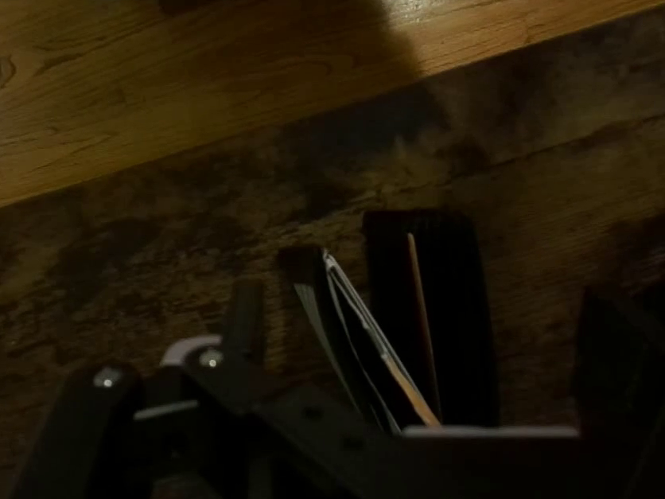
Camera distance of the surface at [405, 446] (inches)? Estimated at 3.2 inches.
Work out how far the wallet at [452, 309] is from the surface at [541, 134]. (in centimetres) Looks like 9.7 centimetres.
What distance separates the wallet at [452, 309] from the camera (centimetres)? Looks like 27.0 centimetres.
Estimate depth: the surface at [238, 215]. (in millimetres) The surface at [238, 215] sits about 291 millimetres away.
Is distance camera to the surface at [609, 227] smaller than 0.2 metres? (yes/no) no
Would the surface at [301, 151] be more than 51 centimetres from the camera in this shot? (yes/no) no
